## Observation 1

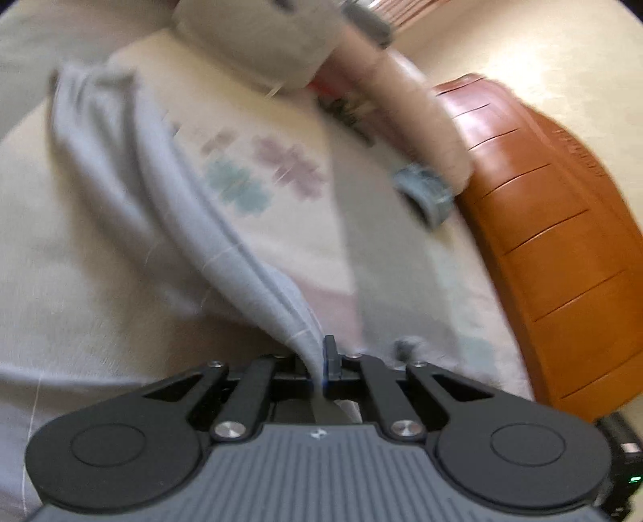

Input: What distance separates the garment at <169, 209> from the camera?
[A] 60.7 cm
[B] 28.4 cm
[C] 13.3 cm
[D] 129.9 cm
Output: C
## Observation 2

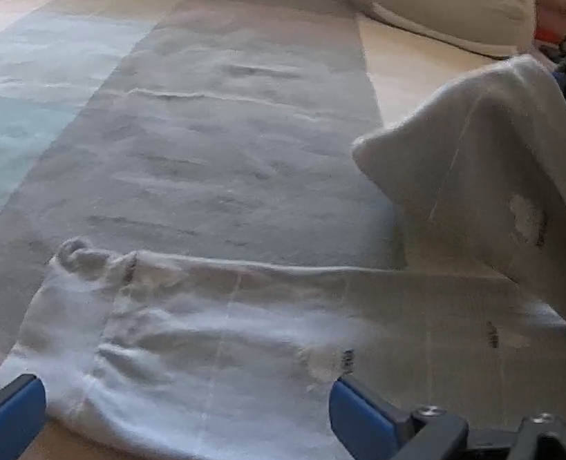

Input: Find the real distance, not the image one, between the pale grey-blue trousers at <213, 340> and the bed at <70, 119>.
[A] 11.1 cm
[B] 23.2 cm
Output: B
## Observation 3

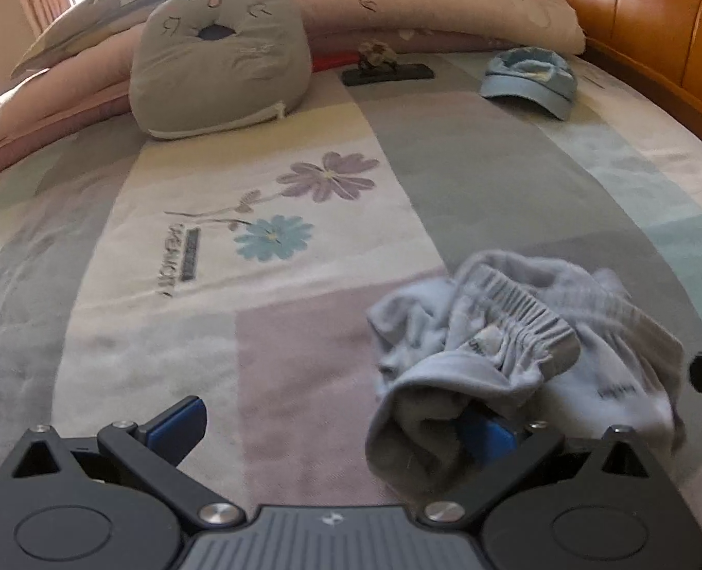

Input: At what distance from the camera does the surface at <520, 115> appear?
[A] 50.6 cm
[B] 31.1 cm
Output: A
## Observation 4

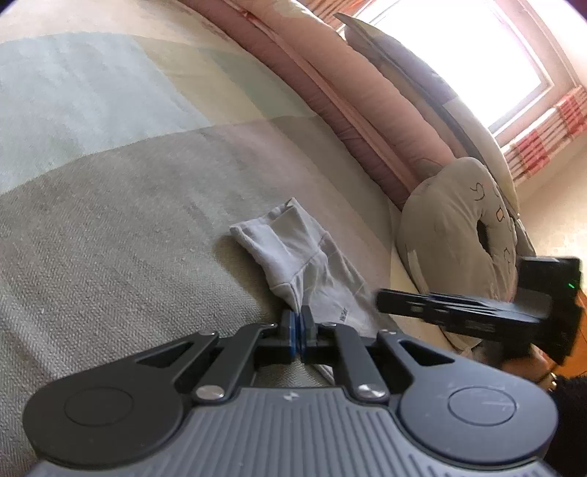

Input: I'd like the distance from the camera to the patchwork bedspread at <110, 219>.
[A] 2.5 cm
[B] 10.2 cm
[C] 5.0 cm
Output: B
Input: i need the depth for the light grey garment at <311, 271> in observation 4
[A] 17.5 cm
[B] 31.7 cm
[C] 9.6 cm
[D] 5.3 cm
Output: A
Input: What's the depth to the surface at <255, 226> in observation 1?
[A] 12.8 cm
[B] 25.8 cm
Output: B
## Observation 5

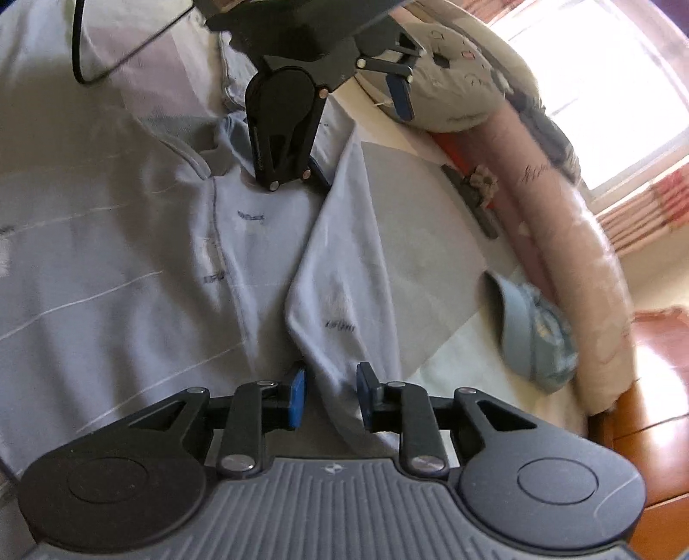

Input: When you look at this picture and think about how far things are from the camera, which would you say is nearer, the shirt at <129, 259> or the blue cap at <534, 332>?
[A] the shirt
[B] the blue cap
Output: A
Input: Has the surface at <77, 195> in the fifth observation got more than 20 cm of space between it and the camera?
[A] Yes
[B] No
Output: B
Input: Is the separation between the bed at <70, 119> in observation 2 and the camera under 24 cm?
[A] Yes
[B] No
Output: B
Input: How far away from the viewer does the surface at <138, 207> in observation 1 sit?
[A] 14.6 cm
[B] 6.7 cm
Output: A
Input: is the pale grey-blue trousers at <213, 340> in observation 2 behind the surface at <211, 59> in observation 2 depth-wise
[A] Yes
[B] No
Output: B
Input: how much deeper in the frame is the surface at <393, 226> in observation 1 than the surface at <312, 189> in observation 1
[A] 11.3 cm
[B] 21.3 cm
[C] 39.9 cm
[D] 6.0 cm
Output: A
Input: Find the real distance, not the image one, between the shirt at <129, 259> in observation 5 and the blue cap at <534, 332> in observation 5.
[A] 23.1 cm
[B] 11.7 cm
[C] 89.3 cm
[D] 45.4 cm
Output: D
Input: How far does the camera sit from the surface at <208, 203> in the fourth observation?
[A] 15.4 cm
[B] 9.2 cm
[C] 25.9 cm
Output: A
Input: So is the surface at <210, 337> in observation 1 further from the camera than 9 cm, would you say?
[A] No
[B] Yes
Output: B
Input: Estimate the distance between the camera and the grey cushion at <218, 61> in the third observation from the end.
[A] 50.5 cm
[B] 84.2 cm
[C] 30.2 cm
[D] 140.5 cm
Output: A
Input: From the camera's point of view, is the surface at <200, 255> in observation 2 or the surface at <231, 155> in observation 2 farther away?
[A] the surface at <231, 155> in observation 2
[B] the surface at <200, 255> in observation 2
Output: A
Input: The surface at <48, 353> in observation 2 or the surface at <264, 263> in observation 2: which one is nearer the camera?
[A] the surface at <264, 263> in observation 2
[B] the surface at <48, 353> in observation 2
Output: B
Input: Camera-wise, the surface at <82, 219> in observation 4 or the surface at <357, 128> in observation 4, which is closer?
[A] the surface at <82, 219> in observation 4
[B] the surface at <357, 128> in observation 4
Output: A
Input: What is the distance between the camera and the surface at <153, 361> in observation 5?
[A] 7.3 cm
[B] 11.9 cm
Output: B
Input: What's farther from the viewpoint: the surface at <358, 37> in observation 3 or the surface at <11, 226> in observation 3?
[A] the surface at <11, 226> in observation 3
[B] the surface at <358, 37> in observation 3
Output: B
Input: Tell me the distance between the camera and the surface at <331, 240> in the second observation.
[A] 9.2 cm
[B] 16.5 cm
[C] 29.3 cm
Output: C
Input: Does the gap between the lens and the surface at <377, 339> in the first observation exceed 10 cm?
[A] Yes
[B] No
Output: A
